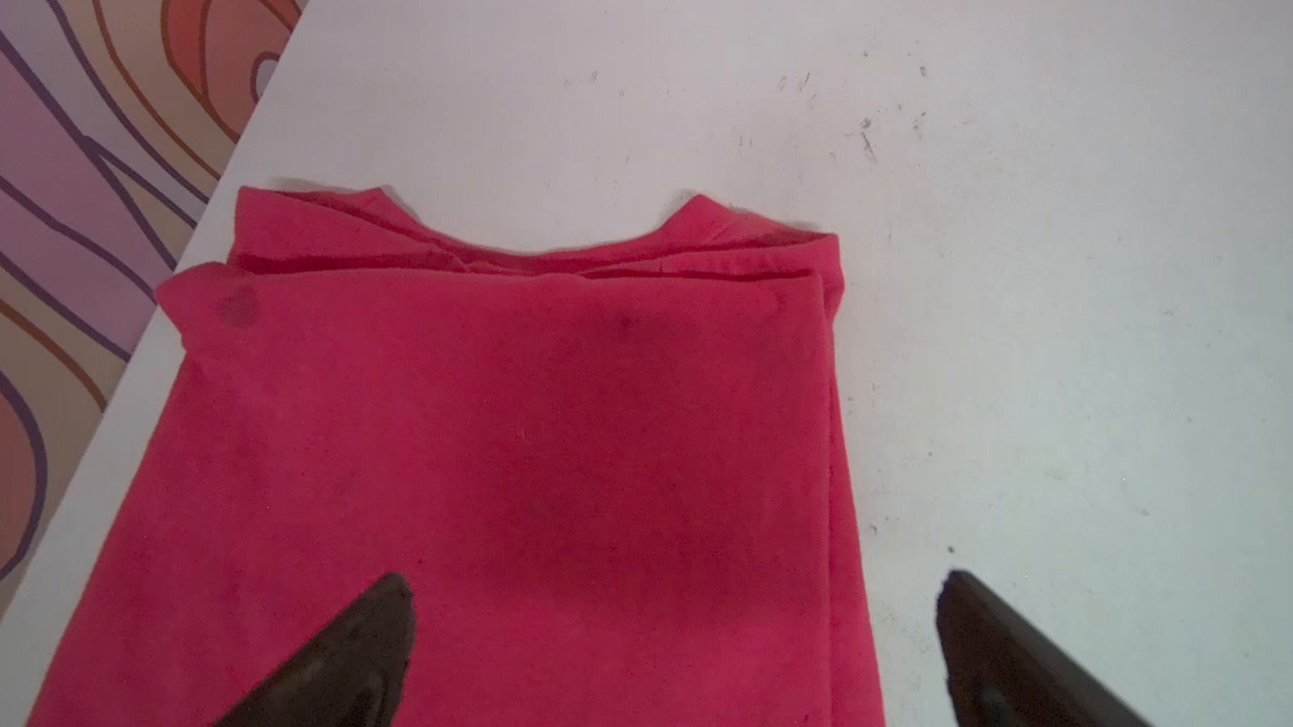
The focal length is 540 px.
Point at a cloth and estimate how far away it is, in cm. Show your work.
Pixel: (555, 432)
Endpoints: (131, 490), (850, 490)
Apparent span = 850 - 131 = 719 px
Actual span ≈ 25.6 cm
Distance from the camera = focal length * actual span / apparent span = 540 * 25.6 / 719 = 19.2 cm
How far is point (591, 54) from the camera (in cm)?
28.2
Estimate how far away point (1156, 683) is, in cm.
17.3
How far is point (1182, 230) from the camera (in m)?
0.231
